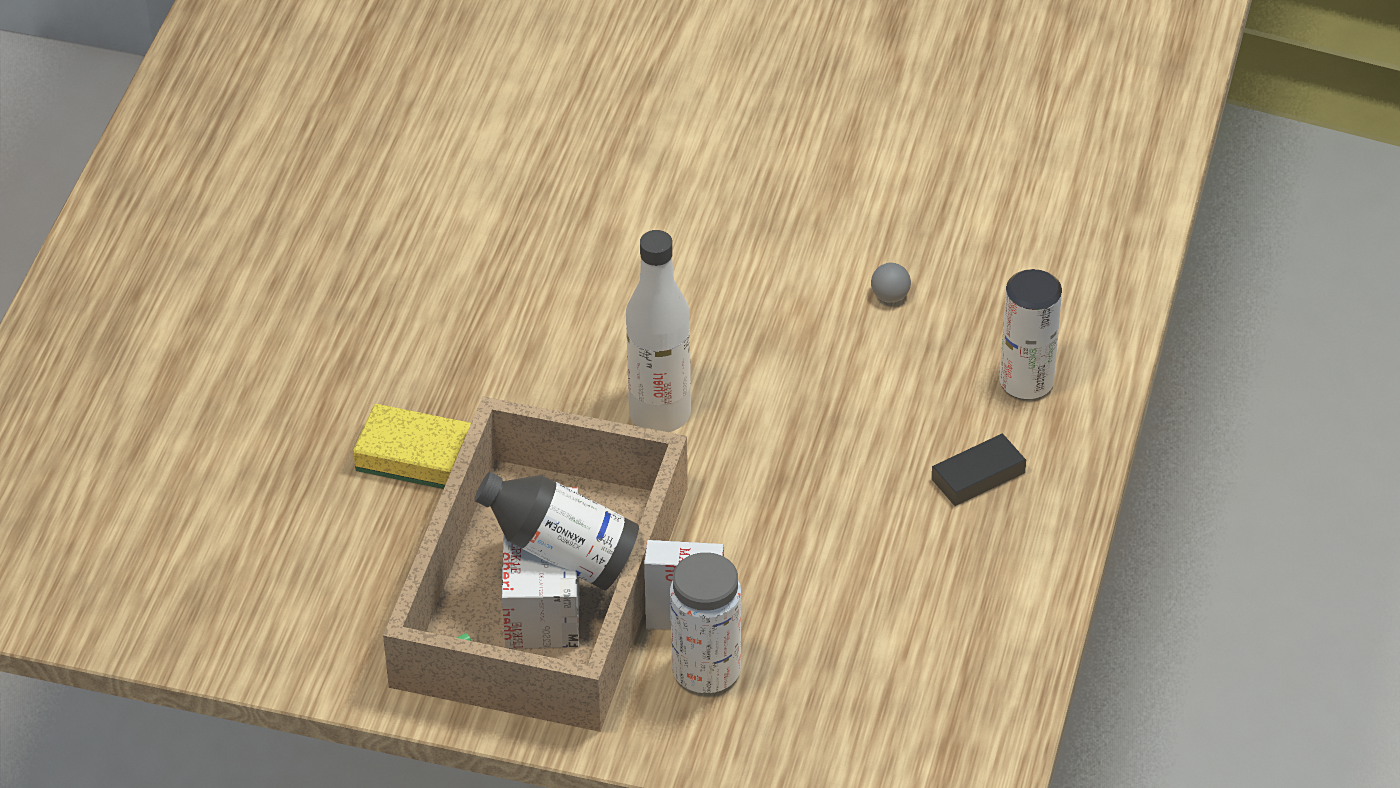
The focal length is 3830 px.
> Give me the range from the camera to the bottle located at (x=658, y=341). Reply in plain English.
11.8 ft, roughly.
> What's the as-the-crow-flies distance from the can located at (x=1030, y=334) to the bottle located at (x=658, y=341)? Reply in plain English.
They're about 1.2 ft apart.
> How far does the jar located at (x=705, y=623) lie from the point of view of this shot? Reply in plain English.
It's roughly 11.1 ft from the lens.
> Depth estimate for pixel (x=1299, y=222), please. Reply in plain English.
Depth: 16.4 ft.
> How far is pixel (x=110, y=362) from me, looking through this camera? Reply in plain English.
Its depth is about 12.3 ft.
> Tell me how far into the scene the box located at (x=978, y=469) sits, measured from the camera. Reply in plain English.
11.9 ft, roughly.
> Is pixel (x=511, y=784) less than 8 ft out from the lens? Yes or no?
no
